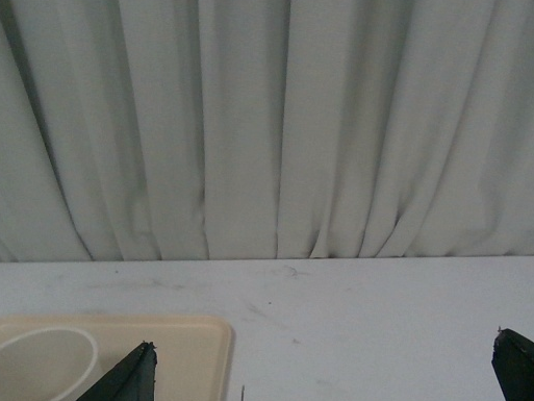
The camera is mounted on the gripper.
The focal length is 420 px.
If the plate at [192, 382] stays perfectly still, does the gripper have to move to the right to line up with it? True or false?
Answer:
false
Toward which side of the frame must the plate at [192, 382] be moved to get to the mug at [29, 369]? Say left or right.
Answer:
left
